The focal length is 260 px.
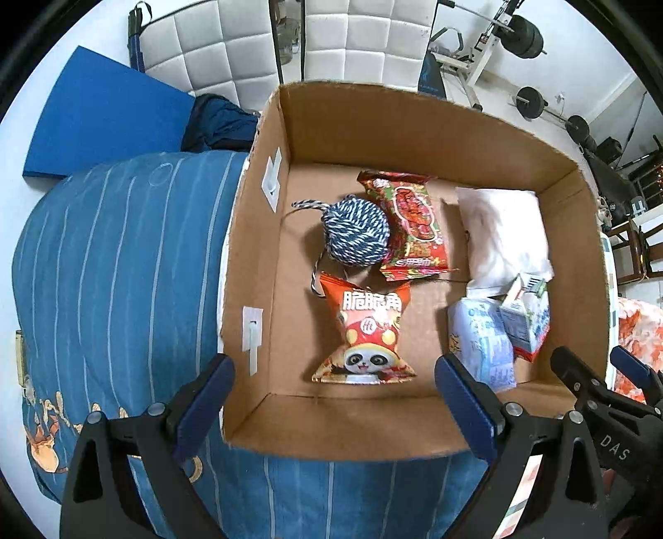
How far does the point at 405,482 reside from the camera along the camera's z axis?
0.737 ft

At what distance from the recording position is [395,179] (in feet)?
0.745

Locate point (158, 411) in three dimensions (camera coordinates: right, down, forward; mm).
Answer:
(-60, 45, 63)

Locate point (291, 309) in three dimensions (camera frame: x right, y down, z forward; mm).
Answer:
(-38, 26, 230)

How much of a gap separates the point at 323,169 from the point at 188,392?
9.55 inches

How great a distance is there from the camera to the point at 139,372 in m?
0.230

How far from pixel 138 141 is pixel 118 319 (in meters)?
0.444

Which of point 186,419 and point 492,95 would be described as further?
point 492,95

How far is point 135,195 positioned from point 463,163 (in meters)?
0.411

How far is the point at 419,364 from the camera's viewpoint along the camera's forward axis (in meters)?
0.222

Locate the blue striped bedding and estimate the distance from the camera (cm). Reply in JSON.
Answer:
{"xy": [124, 270], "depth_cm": 24.3}

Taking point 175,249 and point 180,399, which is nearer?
point 180,399

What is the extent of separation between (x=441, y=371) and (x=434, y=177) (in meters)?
0.230

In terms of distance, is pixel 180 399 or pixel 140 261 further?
pixel 140 261

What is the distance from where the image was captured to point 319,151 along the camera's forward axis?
0.234m

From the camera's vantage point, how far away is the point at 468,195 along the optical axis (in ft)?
0.775

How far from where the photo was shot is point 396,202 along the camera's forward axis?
0.702 feet

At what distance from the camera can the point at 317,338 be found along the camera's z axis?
22.5 cm
